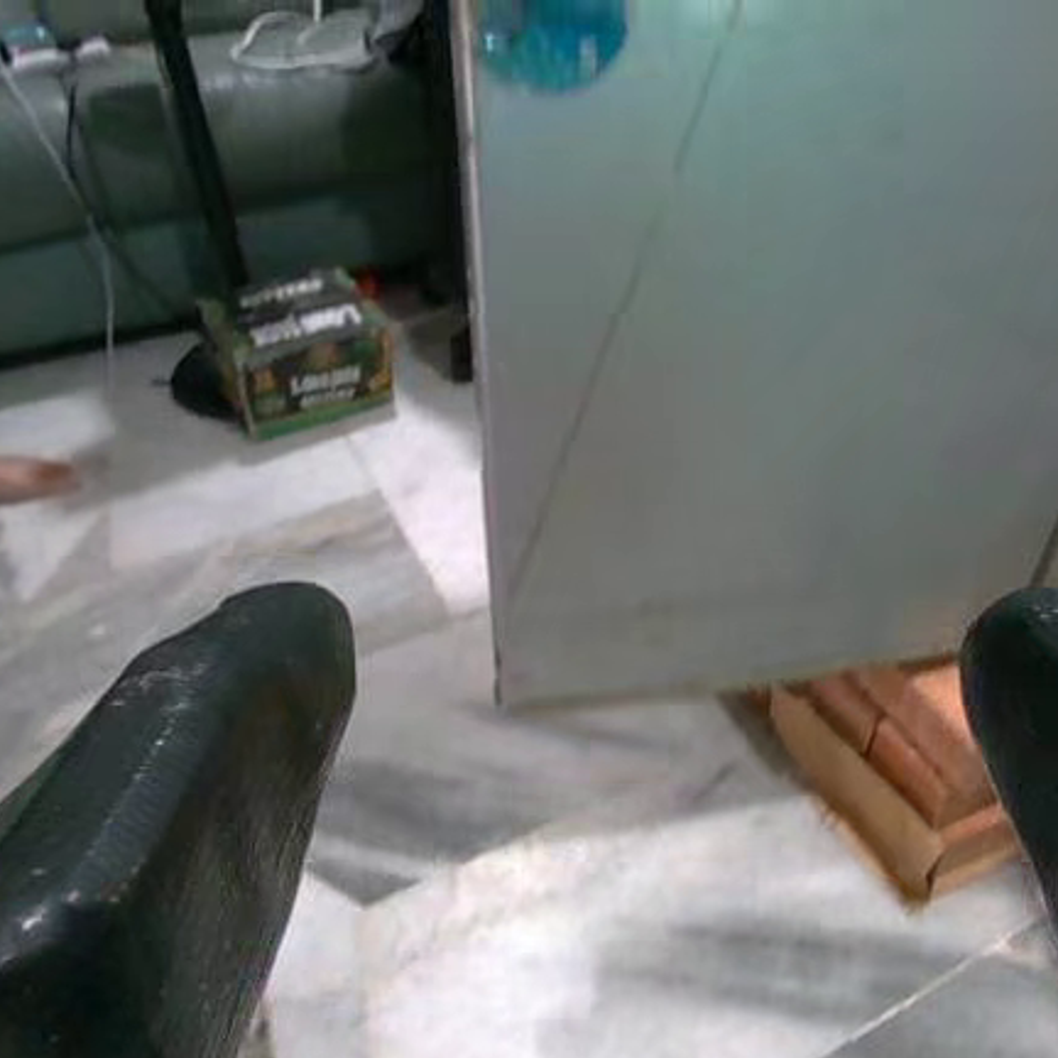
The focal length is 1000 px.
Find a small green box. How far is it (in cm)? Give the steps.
Pixel: (304, 344)
Opposite edges: (223, 372), (386, 328)
Span in the image = √((386 − 223)² + (372 − 328)²) = 169 px
True span ≈ 23.6 cm
Distance from the camera = focal length × true span ÷ span in the image = 1000 × 23.6 ÷ 169 = 139.6 cm
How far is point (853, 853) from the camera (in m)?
0.924
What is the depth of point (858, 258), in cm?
58.0
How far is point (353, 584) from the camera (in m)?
1.221
